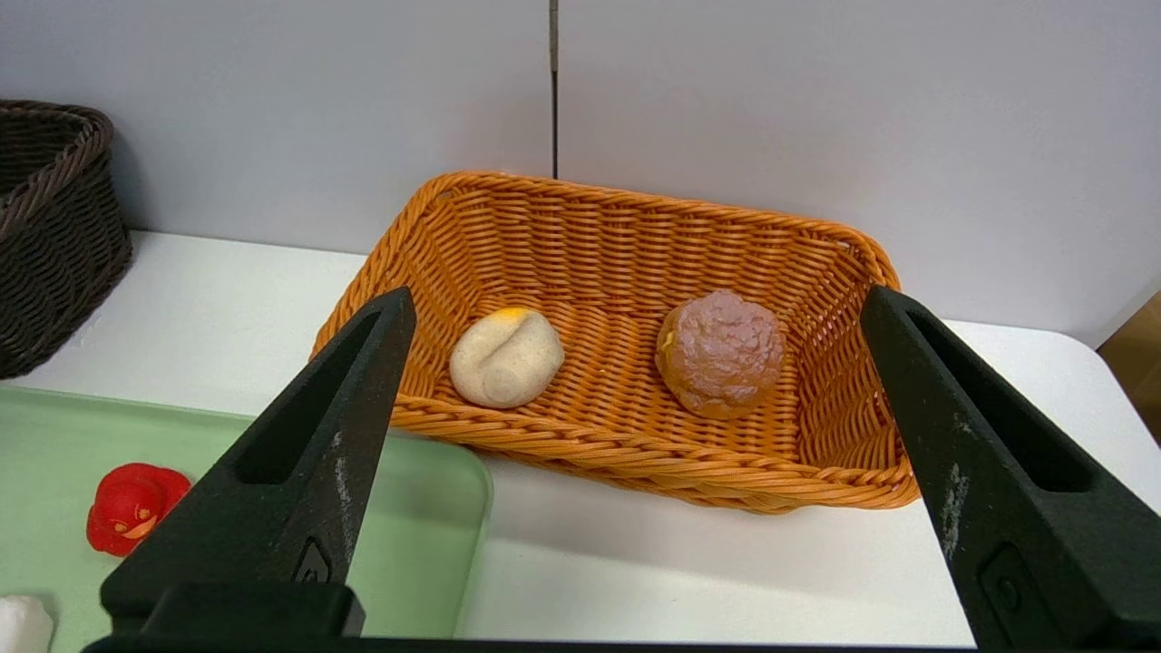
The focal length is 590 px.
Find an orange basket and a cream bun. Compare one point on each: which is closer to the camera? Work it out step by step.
Orange basket: pixel (636, 462), depth ≈ 25.7 cm
Cream bun: pixel (506, 355), depth ≈ 33.6 cm
Comparison: 25.7 < 33.6
Answer: orange basket
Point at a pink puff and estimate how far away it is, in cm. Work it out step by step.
Pixel: (722, 352)
Edge pixels: (709, 417), (729, 290)
Size in pixels = √((729 - 709)² + (417 - 290)²) = 129 px
Physical size ≈ 7.6 cm
Depth = focal length × physical size / size in pixels = 590 × 7.6 / 129 = 34.8 cm
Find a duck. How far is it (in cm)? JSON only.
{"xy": [131, 507], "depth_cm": 28.1}
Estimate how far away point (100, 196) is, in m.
0.40
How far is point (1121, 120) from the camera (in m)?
0.33
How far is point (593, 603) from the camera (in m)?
0.30
